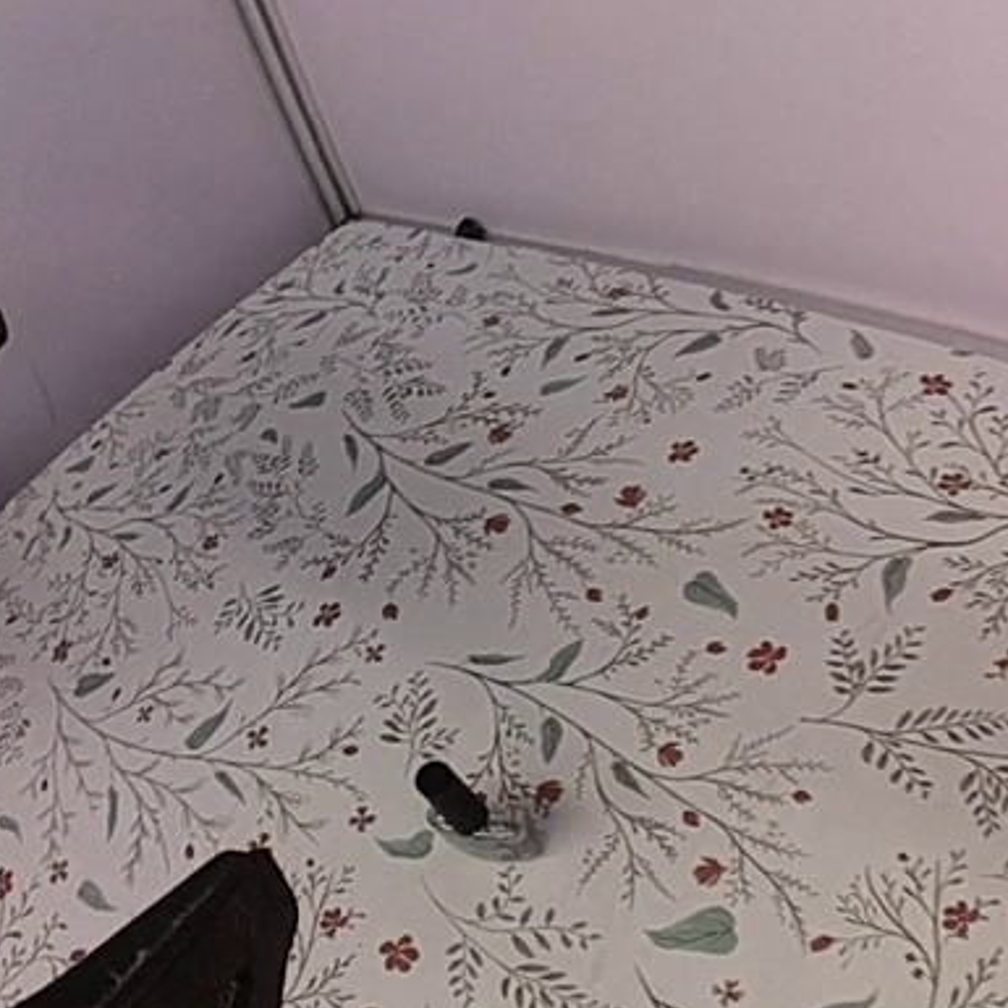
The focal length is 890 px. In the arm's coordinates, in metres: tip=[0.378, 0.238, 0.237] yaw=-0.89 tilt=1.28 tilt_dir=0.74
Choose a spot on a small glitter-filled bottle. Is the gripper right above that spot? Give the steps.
Small glitter-filled bottle: pixel (496, 833)
Going straight down, the gripper lands: below the image
Error right in the image: about -0.113 m
Error up in the image: about 0.117 m
Image right, in the arm's axes = (cos(yaw), sin(yaw)) = (cos(-0.89), sin(-0.89)) = (0.629, -0.777)
Image up, in the arm's axes = (-sin(yaw), cos(yaw)) = (0.777, 0.629)
Move = error right * image right + error up * image up = -0.113 * (0.629, -0.777) + 0.117 * (0.777, 0.629) = (0.020, 0.161) m
Goal = tip + move = (0.378, 0.238) + (0.020, 0.161) = (0.398, 0.399) m
Length of the move = sqrt(0.020^2 + 0.161^2) = 0.162 m
Lined up (within 0.02 m)? 0.162 >= 0.02, so no
